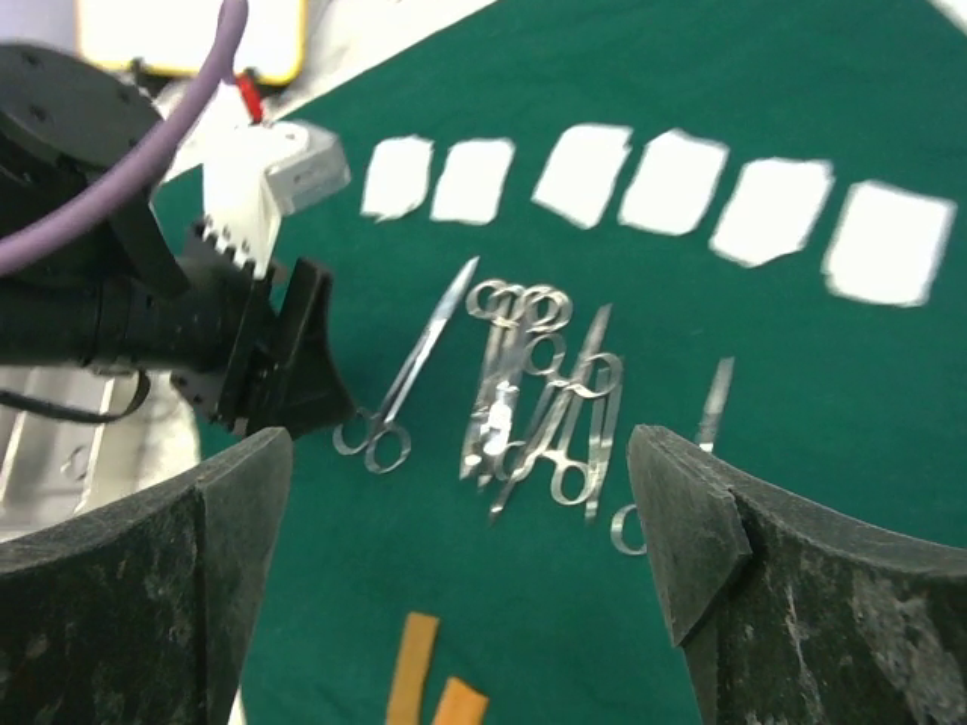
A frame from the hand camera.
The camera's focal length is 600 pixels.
- Distance from the end of the fingers to the scissors at x=381, y=423, please. Use a full sentence.
- Measured from the fingertips, the scissors at x=381, y=423 is 26.0cm away.
